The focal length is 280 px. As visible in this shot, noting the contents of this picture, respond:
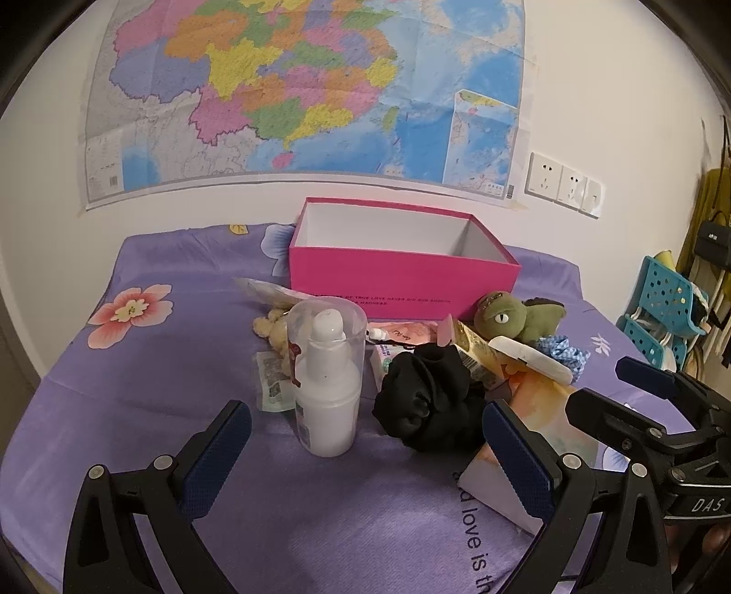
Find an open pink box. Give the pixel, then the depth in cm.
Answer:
[402,279], 31.7 cm

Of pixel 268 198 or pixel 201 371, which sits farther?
pixel 268 198

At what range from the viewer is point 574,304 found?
467 mm

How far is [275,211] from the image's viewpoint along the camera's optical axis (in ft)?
1.473

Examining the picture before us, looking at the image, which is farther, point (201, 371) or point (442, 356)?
point (201, 371)

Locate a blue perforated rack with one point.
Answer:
(663, 306)

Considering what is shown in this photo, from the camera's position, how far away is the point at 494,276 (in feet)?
1.054

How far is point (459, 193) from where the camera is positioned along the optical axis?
45.4cm

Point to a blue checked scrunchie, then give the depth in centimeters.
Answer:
(564, 354), 24.1 centimeters

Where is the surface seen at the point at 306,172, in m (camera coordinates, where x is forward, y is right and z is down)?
(0.415, -0.100, -0.247)

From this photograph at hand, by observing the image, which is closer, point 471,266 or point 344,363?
point 344,363

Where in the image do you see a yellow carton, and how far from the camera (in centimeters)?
[471,347], 25.5 centimeters

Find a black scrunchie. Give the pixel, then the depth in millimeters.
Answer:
(430, 398), 181 millimeters

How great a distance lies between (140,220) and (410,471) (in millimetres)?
628

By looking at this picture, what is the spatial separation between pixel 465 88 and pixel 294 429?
0.550 m

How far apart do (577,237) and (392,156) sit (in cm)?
47.0

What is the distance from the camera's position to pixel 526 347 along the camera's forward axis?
0.219 metres

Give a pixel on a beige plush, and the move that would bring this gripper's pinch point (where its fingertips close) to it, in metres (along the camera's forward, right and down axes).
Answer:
(274, 329), offset (0.149, -0.094, -0.025)

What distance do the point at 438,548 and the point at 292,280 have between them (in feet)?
0.955

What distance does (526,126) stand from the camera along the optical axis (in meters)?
0.372

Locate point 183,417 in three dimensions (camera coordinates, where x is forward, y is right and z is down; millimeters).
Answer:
(200, -161, 85)

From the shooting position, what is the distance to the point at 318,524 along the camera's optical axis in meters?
0.150

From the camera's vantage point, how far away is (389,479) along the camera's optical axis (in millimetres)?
186
